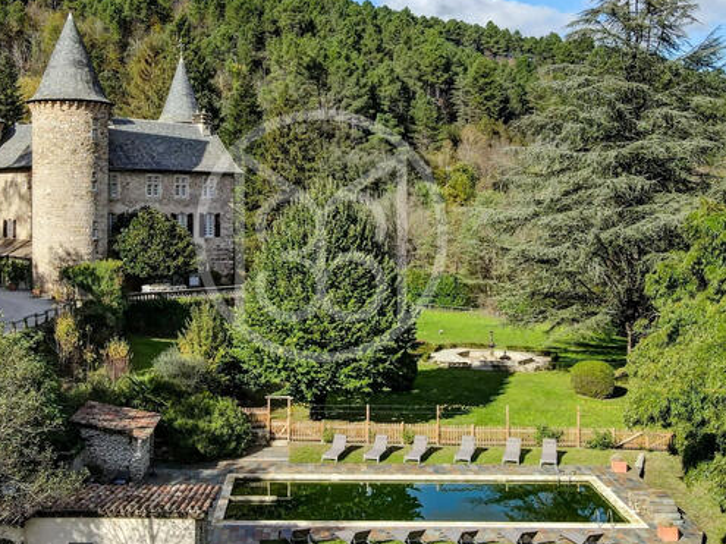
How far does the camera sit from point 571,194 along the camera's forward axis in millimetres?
32090

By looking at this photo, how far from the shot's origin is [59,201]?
36.5 m

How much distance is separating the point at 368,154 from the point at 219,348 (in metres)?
35.7

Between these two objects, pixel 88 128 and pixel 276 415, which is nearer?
pixel 276 415

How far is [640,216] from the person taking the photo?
30436 millimetres

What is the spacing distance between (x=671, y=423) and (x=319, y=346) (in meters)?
11.4

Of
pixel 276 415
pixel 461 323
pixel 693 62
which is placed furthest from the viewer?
pixel 461 323

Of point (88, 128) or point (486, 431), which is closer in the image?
point (486, 431)

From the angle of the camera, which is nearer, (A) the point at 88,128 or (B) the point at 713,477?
(B) the point at 713,477

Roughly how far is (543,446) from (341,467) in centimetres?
608

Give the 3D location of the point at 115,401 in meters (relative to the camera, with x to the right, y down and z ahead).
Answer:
(-7.59, 3.94, 23.77)

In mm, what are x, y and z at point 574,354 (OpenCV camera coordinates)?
(10264, 3974, 39022)

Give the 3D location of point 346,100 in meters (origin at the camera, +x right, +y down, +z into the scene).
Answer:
(-1.35, -14.24, 64.31)

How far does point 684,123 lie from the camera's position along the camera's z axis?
30.4 meters

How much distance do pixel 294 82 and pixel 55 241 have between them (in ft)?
97.2

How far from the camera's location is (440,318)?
4898 cm

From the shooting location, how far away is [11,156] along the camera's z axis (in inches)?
1719

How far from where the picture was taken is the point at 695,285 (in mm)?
21886

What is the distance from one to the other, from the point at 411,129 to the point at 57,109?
40723 mm

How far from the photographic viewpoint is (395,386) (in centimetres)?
2995

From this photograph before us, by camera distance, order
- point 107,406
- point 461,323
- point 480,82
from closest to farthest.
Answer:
point 107,406 < point 461,323 < point 480,82

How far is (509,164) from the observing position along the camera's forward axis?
4280cm

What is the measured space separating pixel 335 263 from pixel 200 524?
12.1m
